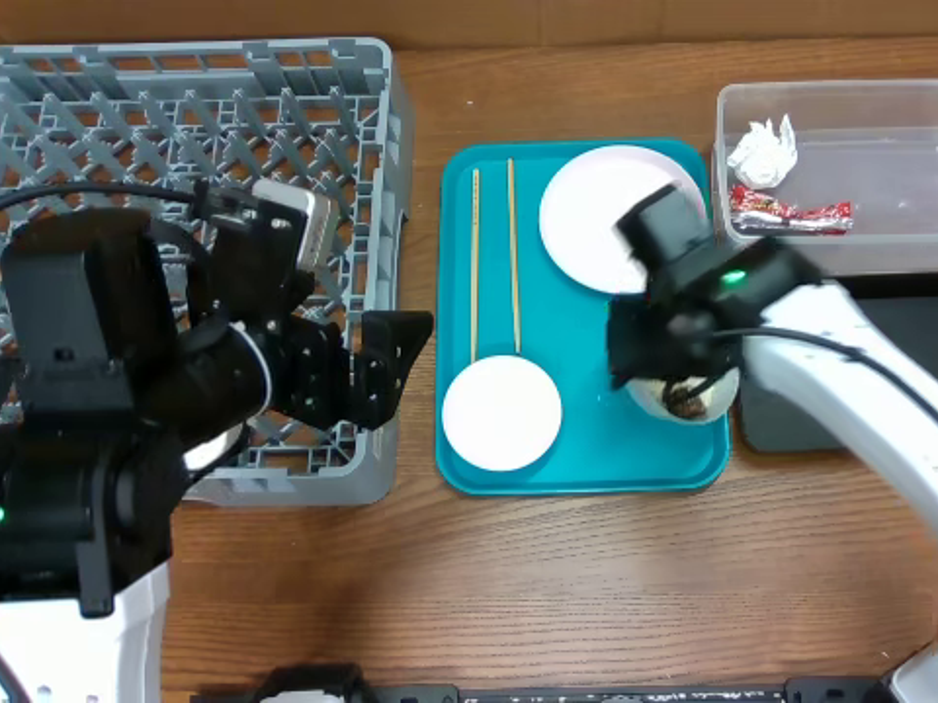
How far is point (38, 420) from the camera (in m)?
0.394
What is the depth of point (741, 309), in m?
0.543
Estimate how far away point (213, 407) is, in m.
0.450
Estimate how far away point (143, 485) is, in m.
0.365
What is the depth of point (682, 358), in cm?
68.9
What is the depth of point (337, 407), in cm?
50.2
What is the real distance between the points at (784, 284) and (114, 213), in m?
0.371
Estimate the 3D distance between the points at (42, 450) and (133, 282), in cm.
8.5
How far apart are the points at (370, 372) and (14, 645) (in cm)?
21.0
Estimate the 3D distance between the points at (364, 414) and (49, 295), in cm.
18.2
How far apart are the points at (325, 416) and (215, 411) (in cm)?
6.4
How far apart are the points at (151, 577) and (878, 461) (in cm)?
37.8
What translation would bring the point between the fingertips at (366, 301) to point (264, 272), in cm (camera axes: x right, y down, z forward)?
-6.0, -1.7, -2.2
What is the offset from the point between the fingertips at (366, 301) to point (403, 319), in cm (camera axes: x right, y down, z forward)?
3.6, 1.4, -6.8
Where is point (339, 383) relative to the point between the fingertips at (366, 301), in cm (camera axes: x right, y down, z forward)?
-0.1, 5.1, -7.0
